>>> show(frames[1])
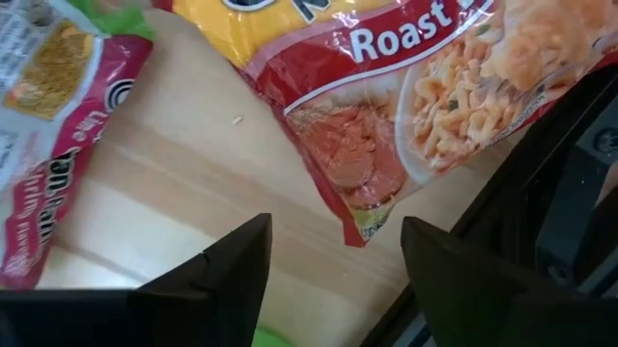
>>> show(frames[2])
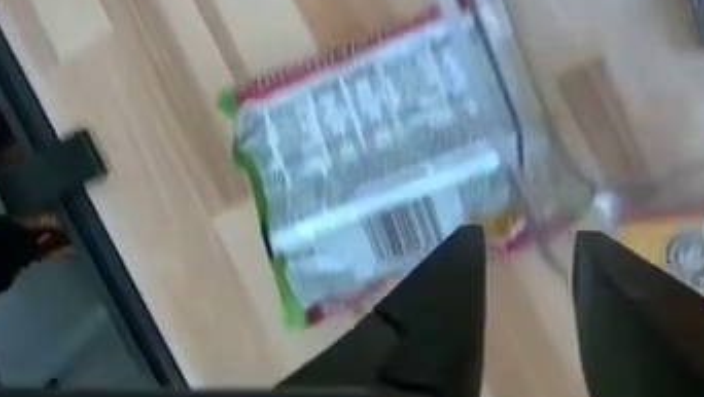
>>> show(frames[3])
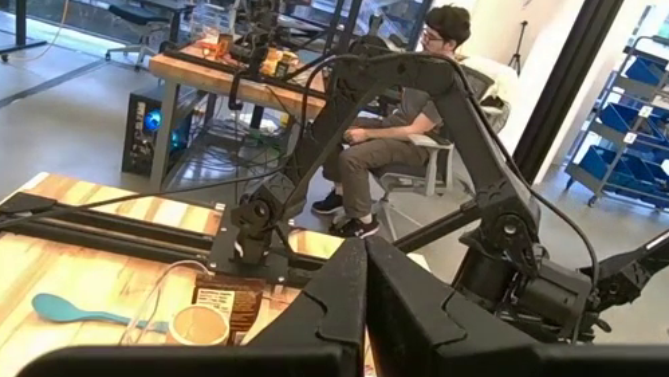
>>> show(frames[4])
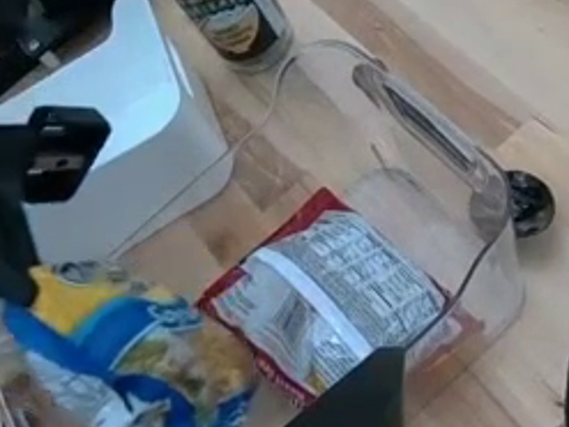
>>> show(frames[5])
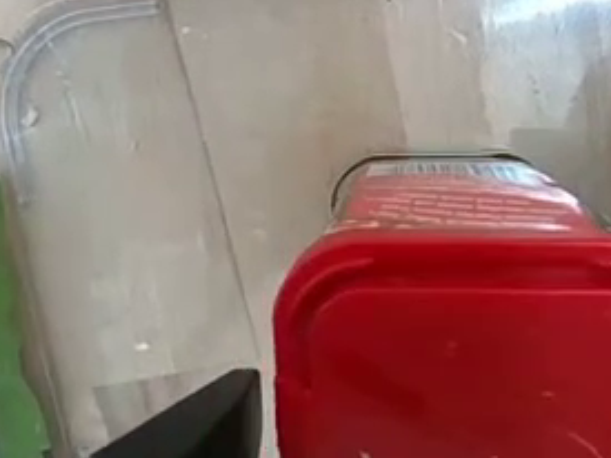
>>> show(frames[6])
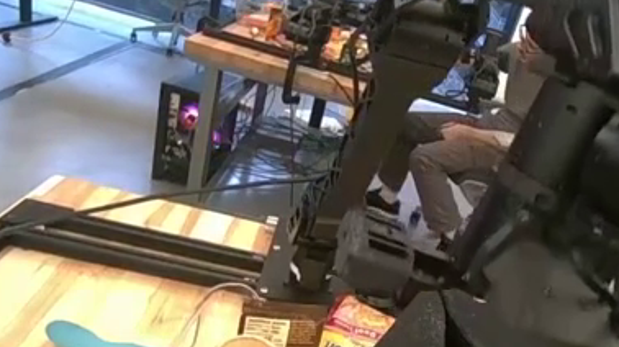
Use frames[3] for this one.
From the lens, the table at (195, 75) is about 172.3 cm away.
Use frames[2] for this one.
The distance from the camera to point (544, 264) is 29.5 cm.
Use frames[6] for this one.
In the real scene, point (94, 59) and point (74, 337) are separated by 383.4 cm, point to point.
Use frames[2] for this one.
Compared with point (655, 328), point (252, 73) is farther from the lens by 25.3 cm.
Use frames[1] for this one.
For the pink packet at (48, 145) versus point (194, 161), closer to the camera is the pink packet at (48, 145).
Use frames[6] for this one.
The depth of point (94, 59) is 406.9 cm.
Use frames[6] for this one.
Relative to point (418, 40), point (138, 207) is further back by 38.4 cm.
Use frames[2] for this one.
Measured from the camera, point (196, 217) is 34.4 cm away.
